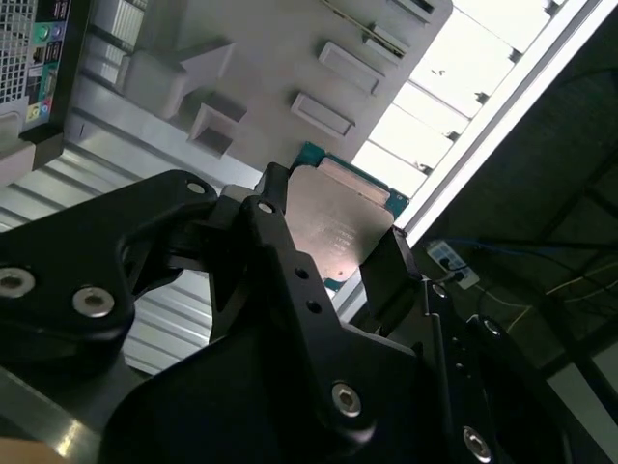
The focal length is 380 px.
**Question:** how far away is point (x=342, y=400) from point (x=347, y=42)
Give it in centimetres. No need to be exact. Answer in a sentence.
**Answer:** A straight line from point (x=347, y=42) to point (x=342, y=400) would be 31 cm long.

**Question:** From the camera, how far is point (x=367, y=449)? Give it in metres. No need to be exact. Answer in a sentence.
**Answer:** The distance between the lens and point (x=367, y=449) is 0.06 m.

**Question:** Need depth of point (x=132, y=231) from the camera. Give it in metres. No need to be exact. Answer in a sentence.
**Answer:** From the viewpoint of this photo, point (x=132, y=231) is 0.08 m away.

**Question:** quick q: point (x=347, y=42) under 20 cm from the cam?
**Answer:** no

